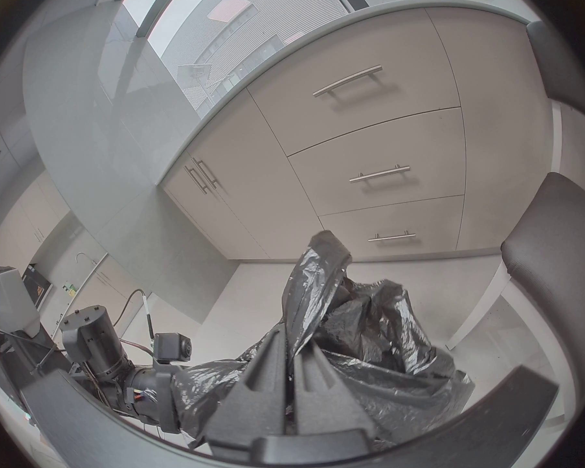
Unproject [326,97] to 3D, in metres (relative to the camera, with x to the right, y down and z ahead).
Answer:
(0.077, -0.302, 0.309)

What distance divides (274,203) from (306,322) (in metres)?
0.551

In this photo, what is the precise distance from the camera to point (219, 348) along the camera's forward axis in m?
0.719

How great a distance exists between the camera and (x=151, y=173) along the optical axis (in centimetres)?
73.5

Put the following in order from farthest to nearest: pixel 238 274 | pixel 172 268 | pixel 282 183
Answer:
pixel 238 274, pixel 172 268, pixel 282 183

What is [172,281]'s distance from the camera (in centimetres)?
80.0

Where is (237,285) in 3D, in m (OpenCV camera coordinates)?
(-0.364, 0.342, 1.044)

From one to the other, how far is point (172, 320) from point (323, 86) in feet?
5.494

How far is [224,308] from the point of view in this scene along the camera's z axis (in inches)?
36.75

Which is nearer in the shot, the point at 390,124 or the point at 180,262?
the point at 390,124

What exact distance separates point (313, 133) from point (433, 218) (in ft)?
1.352

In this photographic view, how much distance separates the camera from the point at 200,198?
0.743m

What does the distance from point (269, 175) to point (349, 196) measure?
259 mm

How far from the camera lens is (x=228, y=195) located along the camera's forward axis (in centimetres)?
66.0

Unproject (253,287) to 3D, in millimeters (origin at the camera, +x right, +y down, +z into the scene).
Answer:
(-237, 322, 968)

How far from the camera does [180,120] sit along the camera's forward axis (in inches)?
34.30

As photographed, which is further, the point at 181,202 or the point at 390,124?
the point at 181,202

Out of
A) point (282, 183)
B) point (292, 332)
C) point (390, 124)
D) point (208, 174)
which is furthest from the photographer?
point (208, 174)

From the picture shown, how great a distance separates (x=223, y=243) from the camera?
0.978m

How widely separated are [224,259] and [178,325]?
2.139 feet

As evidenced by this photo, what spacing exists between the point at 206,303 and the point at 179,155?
34.24 inches

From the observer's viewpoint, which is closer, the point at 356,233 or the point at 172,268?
the point at 356,233

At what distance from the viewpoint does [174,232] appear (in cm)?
84.1
